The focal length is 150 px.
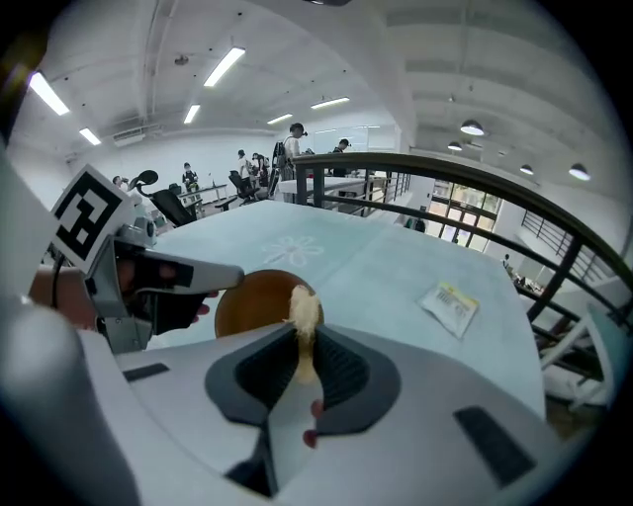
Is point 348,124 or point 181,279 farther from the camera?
point 348,124

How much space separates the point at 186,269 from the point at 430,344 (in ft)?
0.95

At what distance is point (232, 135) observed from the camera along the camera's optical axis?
380.8 centimetres

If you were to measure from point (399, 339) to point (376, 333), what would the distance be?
32 millimetres

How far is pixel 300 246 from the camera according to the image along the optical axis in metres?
0.38

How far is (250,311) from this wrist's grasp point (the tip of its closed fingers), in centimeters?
7.6

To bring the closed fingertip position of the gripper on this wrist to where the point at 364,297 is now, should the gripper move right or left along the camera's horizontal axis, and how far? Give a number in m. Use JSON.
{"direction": "right", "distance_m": 0.095}

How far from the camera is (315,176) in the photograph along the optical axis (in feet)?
2.63

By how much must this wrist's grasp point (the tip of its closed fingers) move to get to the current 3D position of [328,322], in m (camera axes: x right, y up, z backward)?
(0.033, -0.047, -0.089)

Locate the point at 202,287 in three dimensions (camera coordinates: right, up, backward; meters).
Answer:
(-0.099, -0.033, -0.118)

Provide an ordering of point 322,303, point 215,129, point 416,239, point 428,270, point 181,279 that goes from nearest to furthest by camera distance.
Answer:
point 181,279 < point 322,303 < point 428,270 < point 416,239 < point 215,129

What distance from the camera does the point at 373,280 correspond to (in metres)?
0.26

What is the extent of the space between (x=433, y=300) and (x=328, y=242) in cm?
26.8

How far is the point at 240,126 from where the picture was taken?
381.4cm

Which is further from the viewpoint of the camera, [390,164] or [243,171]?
[243,171]

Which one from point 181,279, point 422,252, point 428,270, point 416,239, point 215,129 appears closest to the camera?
point 181,279

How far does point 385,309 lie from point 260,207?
0.73 metres

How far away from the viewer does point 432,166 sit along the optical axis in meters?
0.39

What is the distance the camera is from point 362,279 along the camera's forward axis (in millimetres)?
266

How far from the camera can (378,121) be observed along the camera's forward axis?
127.16 inches

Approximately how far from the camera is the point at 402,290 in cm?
23.3

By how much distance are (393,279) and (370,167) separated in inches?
19.61

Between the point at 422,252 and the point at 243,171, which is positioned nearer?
the point at 422,252

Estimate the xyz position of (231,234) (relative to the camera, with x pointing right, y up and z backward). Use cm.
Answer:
(-26.1, 5.6, -46.3)

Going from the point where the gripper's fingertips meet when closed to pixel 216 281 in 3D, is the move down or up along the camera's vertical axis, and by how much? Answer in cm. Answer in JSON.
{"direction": "up", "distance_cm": 2.4}

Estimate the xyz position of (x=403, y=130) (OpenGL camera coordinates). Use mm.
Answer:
(2513, 3269, -2976)

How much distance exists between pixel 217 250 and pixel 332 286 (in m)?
0.33
